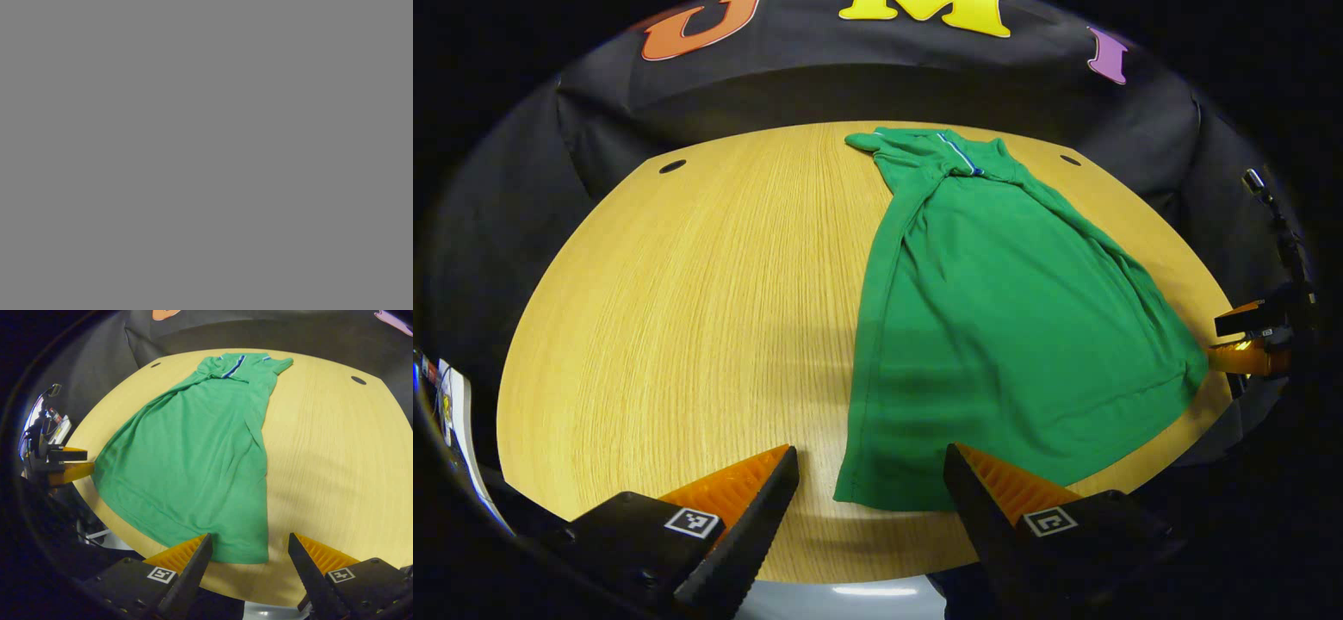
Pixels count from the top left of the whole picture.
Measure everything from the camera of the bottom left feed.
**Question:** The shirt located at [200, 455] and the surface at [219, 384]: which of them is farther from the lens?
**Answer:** The surface at [219, 384], it's more distant.

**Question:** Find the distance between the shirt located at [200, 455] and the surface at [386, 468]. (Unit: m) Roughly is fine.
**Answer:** Close to 0.30 m.

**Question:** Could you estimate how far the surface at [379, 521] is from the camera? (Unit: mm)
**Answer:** Around 97 mm.

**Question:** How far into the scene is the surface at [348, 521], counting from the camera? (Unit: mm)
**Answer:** The camera is 120 mm from the surface at [348, 521].

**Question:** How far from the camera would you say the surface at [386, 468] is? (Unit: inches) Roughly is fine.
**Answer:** 5 in from the camera.

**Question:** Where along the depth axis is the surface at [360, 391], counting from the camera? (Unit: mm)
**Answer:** It's about 213 mm away.

